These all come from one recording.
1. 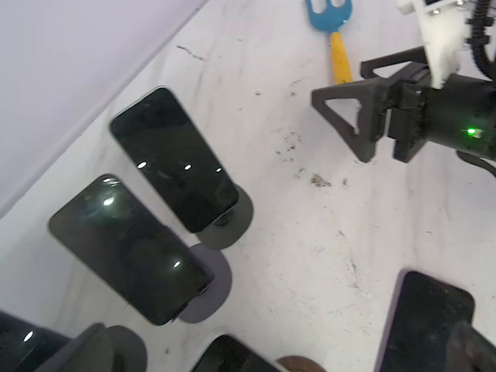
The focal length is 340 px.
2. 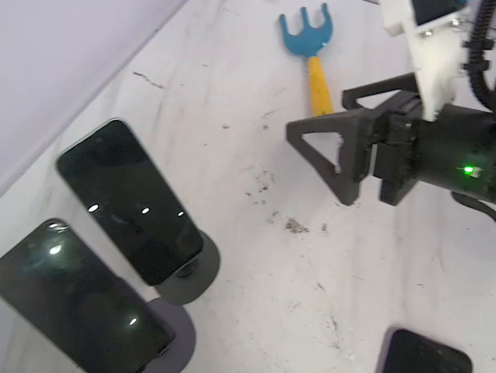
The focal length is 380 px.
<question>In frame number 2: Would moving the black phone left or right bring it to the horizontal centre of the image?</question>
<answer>right</answer>
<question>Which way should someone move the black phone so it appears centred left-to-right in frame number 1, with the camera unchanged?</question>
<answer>right</answer>
